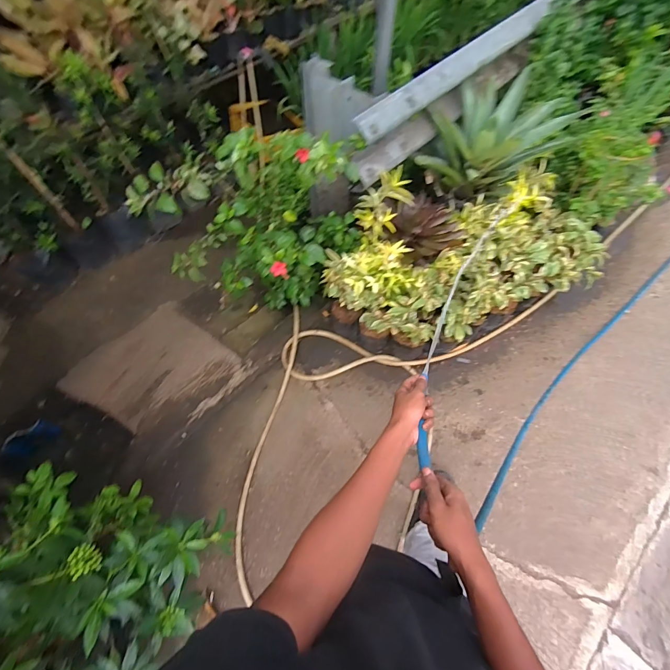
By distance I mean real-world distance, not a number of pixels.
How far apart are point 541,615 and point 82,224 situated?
2.999m

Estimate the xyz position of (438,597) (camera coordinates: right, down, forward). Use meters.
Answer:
(0.134, 0.342, 0.464)

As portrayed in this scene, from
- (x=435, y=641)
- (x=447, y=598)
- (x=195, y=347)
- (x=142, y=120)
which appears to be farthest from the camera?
(x=142, y=120)

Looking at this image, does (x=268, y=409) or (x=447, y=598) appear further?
(x=268, y=409)

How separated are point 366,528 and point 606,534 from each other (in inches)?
54.80

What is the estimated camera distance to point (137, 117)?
82.74 inches

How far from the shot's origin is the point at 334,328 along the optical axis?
169.2 centimetres

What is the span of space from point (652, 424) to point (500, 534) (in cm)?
85.8

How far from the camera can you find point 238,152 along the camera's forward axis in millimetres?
1048

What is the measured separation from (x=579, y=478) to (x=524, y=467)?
20.9 centimetres

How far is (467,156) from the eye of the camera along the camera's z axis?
166.2cm

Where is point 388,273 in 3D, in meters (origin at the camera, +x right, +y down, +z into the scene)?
(0.231, -0.268, 1.564)

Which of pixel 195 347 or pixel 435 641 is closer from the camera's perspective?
pixel 435 641

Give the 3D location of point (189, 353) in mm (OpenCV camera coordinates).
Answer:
(-710, 92, 1739)

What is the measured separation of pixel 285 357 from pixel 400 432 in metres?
1.171

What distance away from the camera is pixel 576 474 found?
1.422 m

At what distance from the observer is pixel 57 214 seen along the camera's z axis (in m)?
2.106

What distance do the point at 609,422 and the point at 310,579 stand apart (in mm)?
1690

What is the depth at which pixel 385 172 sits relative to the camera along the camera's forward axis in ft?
4.970

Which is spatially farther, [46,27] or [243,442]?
[46,27]

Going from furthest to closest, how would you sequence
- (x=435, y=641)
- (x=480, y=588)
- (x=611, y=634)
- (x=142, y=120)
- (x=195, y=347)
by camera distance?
(x=142, y=120)
(x=195, y=347)
(x=611, y=634)
(x=480, y=588)
(x=435, y=641)

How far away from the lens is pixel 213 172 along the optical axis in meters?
1.268

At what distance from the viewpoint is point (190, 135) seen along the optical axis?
2397 millimetres
